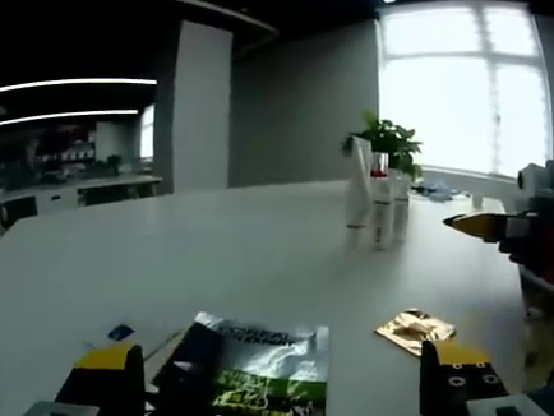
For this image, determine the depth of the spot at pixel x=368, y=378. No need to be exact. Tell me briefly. The spot at pixel x=368, y=378 appears at a camera distance of 6 inches.
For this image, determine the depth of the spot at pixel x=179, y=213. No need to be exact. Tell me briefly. The spot at pixel x=179, y=213 appears at a camera distance of 28 inches.
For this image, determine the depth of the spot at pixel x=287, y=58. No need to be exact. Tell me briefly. The spot at pixel x=287, y=58 appears at a camera distance of 122 inches.
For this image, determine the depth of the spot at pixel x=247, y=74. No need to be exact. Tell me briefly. The spot at pixel x=247, y=74 appears at a camera distance of 143 inches.
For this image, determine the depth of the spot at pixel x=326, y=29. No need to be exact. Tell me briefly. The spot at pixel x=326, y=29 appears at a camera distance of 104 inches.
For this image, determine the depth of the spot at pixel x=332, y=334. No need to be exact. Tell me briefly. The spot at pixel x=332, y=334 appears at a camera distance of 8 inches.
